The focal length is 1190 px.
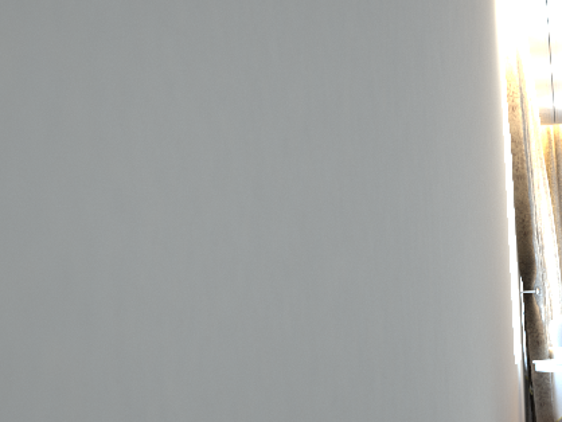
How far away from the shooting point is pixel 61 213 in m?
1.17

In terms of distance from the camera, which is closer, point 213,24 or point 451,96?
point 213,24

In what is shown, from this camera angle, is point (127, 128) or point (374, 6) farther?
point (374, 6)

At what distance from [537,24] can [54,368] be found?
37.5ft

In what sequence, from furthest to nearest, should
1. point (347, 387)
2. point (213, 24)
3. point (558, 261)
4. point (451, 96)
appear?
1. point (558, 261)
2. point (451, 96)
3. point (347, 387)
4. point (213, 24)

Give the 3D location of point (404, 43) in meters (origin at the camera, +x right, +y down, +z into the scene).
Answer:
(0.41, -0.56, 4.02)

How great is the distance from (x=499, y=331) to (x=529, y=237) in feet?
13.3

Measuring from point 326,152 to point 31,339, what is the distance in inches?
60.1

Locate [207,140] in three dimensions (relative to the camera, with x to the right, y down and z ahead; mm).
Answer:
(-104, -100, 1689)

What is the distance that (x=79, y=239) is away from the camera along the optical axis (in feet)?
3.98

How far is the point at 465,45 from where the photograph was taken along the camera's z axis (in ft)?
22.5

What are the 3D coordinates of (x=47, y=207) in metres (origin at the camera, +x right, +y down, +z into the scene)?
(-0.23, 0.00, 1.14)

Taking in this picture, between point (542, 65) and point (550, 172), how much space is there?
4.76 metres

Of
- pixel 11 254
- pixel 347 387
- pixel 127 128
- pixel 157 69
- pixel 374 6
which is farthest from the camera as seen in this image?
pixel 374 6

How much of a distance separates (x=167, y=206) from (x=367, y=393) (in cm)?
155

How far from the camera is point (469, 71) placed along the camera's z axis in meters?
7.07

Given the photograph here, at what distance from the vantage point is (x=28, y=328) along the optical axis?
1.09 m

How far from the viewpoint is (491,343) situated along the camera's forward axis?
7.73 meters

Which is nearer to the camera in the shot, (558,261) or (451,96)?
(451,96)

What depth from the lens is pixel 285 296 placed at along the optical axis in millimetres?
2122

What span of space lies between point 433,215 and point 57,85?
141 inches

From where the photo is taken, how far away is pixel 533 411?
12.8 meters

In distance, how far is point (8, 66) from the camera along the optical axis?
42.1 inches
